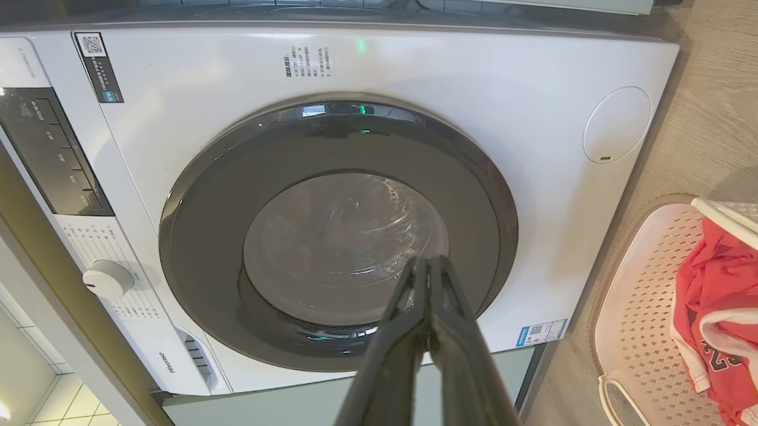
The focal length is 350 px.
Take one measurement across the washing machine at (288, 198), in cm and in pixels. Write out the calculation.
True size ≈ 80.4 cm
Edges: (43, 210), (626, 183)
Apparent size = √((626 - 43)² + (210 - 183)²) = 584 px
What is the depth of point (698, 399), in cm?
44.1
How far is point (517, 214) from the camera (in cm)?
52.7
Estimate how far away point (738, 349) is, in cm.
36.4
